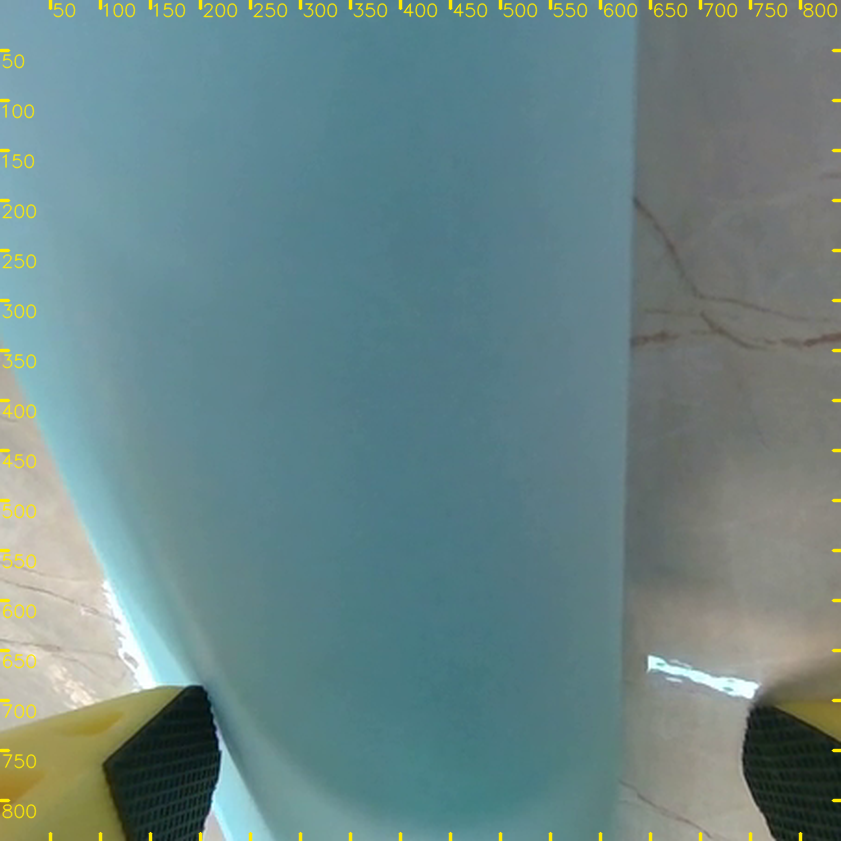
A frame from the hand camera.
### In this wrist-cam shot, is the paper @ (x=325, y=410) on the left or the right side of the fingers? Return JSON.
{"value": "left"}

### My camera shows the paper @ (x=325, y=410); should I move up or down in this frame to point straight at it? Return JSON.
{"value": "up"}

